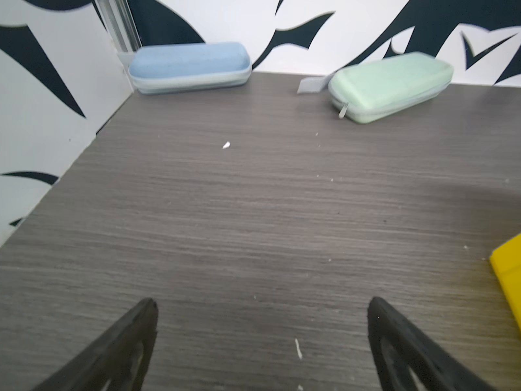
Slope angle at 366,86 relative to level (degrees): 5
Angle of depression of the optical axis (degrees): 50
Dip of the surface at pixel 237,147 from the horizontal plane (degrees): 0
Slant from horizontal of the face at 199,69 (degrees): 55
